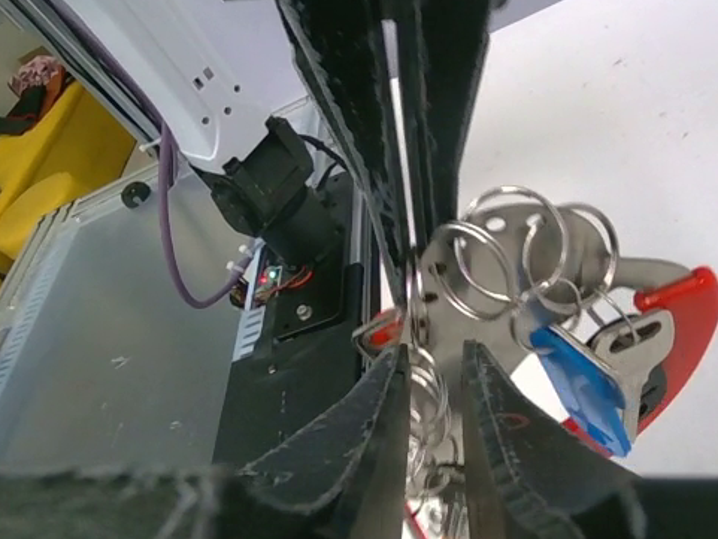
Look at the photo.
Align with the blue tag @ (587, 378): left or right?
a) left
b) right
b)
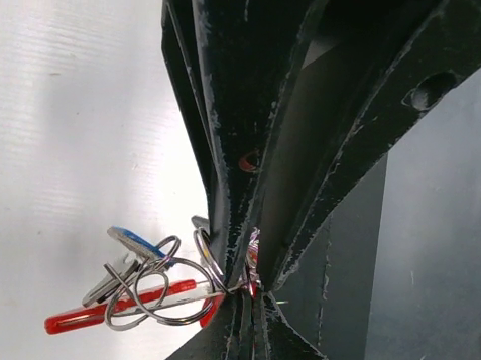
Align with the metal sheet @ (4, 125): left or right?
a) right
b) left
b)
